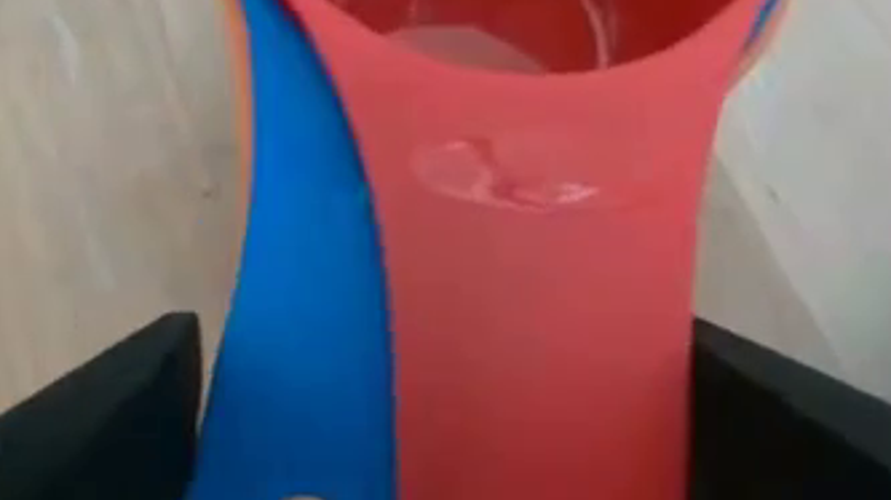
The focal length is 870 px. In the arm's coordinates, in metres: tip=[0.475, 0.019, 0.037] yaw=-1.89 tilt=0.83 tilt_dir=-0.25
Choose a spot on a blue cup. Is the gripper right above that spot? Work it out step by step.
Blue cup: at (290, 378)
Where the gripper would land: (419, 345)
Error right in the picture ≈ -0.015 m
Error up in the picture ≈ -0.007 m
Picture right, in the arm's axes = (cos(yaw), sin(yaw)) = (cos(-1.89), sin(-1.89)) = (-0.314, -0.949)
Picture up, in the arm's axes = (-sin(yaw), cos(yaw)) = (0.949, -0.314)
Move = error right * picture right + error up * picture up = -0.015 * (-0.314, -0.949) + (-0.007) * (0.949, -0.314) = (-0.002, 0.016) m
Target = tip + move = (0.475, 0.019) + (-0.002, 0.016) = (0.473, 0.035) m
Length of the move = sqrt((-0.002)^2 + 0.016^2) = 0.016 m
Lined up (within 0.02 m)? 0.016 < 0.02, so yes
